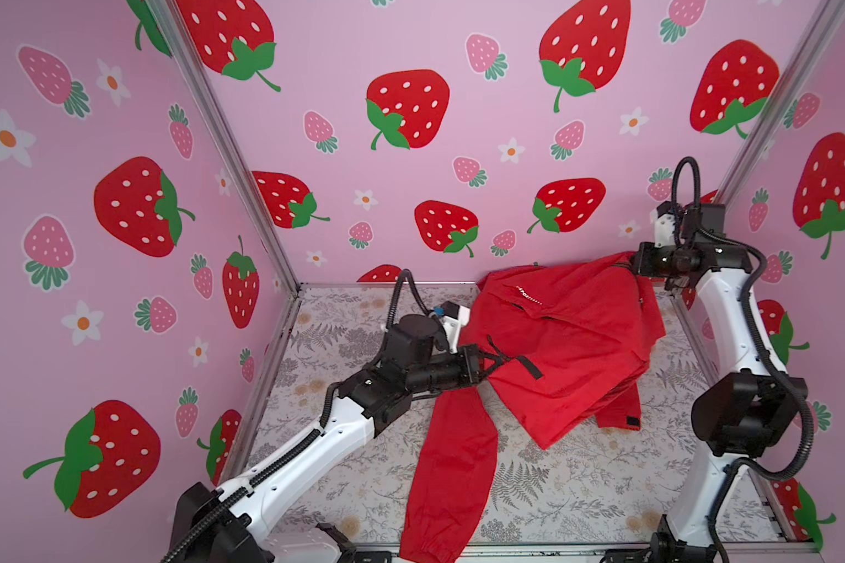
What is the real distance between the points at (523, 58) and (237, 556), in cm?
92.6
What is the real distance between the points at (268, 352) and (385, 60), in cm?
78.9
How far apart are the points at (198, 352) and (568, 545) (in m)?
0.84
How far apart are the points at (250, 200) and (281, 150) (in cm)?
15.2
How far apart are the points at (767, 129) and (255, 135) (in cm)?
114.0
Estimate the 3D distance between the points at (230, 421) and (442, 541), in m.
0.57
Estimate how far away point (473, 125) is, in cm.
91.5
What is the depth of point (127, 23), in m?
0.68
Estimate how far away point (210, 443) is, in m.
0.88
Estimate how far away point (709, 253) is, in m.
0.63
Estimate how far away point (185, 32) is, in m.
0.75
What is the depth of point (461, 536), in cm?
78.7
